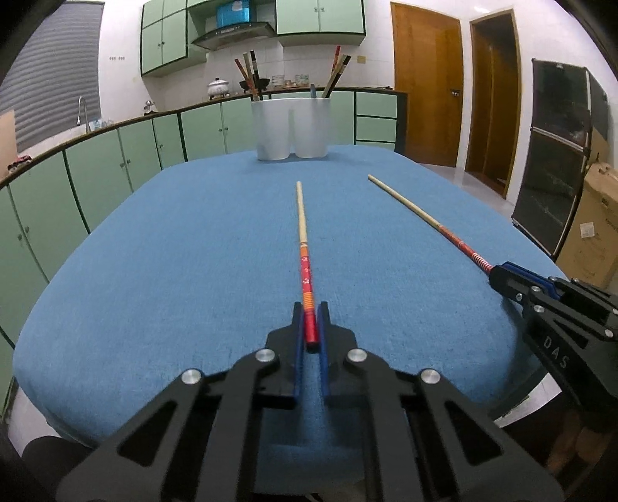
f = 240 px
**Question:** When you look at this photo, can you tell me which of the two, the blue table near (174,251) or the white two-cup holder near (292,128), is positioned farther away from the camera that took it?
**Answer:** The white two-cup holder.

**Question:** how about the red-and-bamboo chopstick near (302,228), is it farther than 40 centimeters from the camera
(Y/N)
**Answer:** N.

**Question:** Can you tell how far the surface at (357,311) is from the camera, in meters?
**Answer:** 0.132 meters.

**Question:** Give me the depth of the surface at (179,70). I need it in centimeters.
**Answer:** 187.4 centimeters.

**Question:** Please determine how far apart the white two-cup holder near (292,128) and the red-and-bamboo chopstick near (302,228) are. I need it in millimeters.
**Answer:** 307 millimeters.

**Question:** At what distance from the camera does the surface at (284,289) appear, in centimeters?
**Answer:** 14.9 centimeters.

